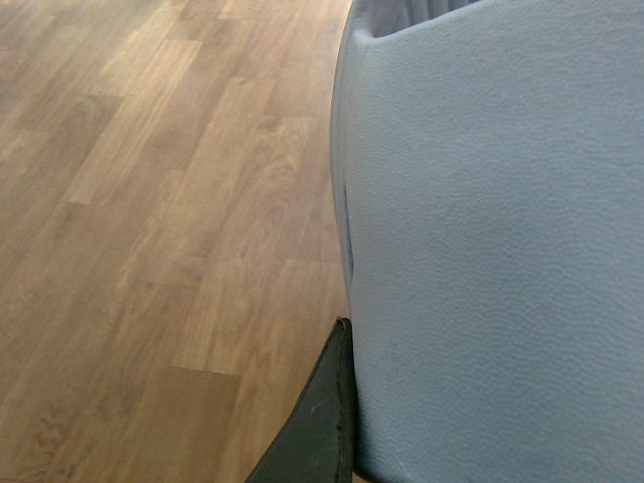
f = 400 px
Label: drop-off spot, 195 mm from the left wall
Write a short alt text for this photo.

Pale blue textured object, seen up close

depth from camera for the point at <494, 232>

About 60 mm.

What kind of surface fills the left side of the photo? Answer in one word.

Floor

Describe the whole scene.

A large, pale blue object with a lightly textured surface and rounded edges fills the right side of the view. A dark, pointed piece pokes in from the bottom edge beside it. Behind them is a brown wood-look floor laid in planks, with light shining on it toward the top left.

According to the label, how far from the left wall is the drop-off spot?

195 mm

